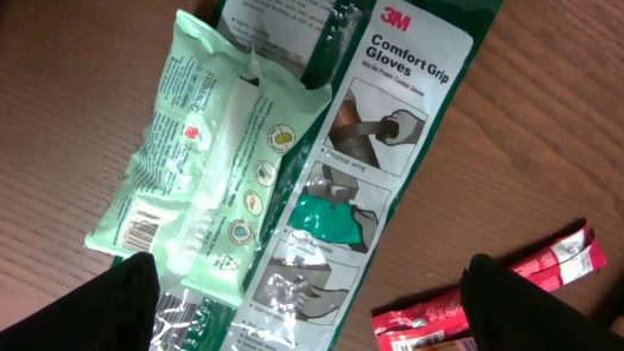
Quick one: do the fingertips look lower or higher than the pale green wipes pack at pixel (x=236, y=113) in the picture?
The fingertips are lower in the picture.

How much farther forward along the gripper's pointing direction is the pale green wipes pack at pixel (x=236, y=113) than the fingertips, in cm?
Still 9.0 centimetres.

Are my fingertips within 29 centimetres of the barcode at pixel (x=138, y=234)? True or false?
True.

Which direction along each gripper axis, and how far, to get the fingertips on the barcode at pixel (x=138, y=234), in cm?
Measured from the fingertips in the tool frame, the barcode at pixel (x=138, y=234) lies 8.1 centimetres to the left, 5.0 centimetres down and 7.4 centimetres forward.

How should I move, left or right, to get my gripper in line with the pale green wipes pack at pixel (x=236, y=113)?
For the pale green wipes pack at pixel (x=236, y=113), it's left.

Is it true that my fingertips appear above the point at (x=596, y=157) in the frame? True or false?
False.

